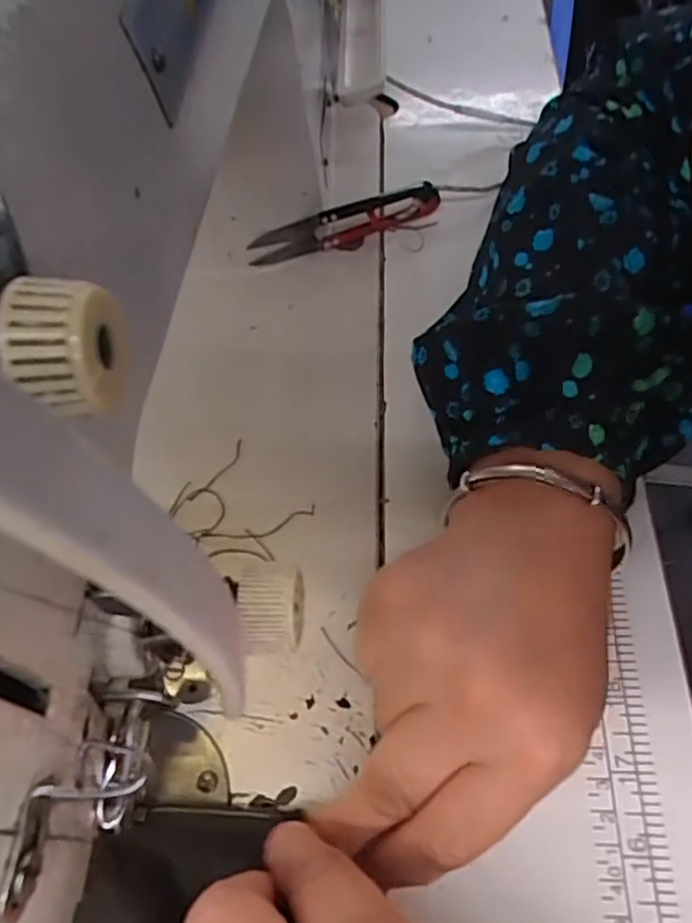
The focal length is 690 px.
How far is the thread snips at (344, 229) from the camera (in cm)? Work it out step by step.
Endpoints: (248, 249), (440, 194)
Physical size ≈ 10.7 cm
Size in pixels = √((440 - 248)² + (249 - 194)²) = 200 px
Distance = focal length × physical size / size in pixels = 690 × 10.7 / 200 = 36.9 cm
